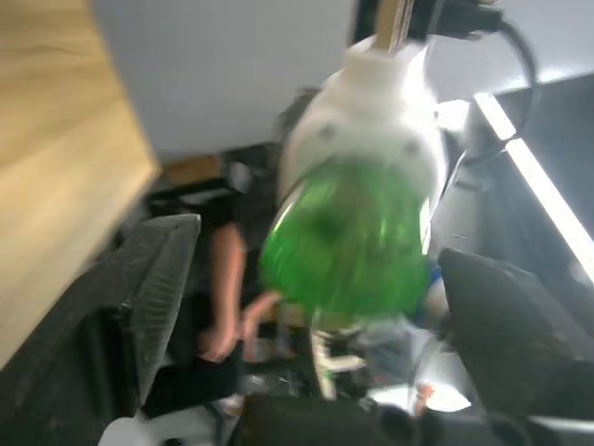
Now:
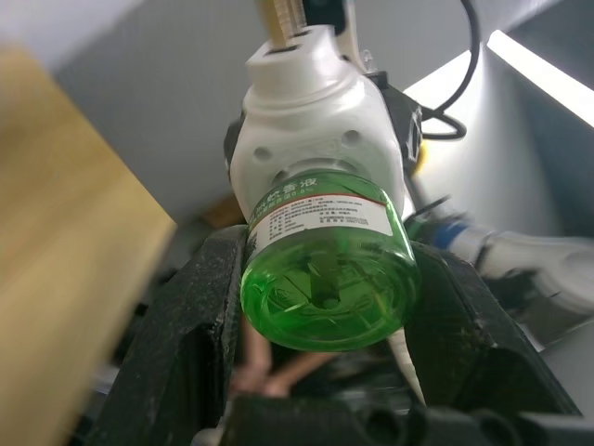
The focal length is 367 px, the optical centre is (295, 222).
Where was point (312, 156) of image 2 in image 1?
moved
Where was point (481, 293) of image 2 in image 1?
on the gripper
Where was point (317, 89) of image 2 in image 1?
moved
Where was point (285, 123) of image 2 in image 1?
moved
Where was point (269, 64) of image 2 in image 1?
moved
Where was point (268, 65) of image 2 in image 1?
moved
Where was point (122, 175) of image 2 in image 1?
[114, 104]
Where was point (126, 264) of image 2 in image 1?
[102, 201]
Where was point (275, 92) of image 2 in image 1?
moved
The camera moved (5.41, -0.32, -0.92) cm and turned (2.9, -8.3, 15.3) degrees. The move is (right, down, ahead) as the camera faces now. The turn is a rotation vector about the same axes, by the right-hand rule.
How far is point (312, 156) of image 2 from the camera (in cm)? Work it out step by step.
In image 1: it moved, so can't triangulate
Depth by eye ≈ 10.3 cm
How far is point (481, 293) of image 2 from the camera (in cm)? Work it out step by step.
In image 1: it moves with the camera, so can't triangulate
Depth by eye ≈ 6.9 cm
